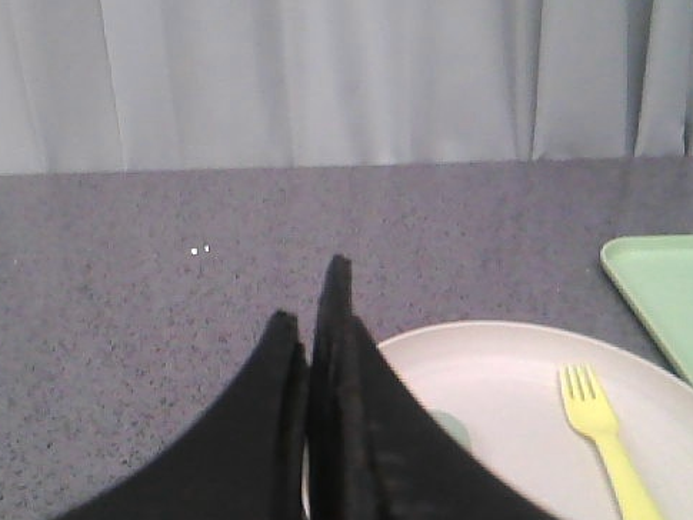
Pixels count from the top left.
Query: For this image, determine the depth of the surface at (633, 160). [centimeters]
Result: 76.0
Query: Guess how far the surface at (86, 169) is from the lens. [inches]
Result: 29.5
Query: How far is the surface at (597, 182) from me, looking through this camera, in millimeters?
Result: 713
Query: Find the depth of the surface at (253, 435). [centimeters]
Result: 8.1
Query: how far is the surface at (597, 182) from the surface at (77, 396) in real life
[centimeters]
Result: 52.6
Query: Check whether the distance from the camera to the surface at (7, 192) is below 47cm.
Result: No
